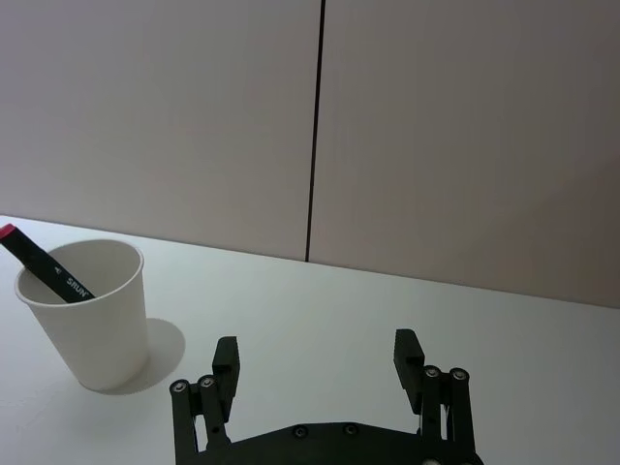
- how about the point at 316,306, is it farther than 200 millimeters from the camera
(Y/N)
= Y.
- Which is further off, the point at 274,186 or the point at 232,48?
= point at 274,186
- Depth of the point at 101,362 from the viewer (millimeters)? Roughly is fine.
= 338
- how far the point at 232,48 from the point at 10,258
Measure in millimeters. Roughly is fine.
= 409
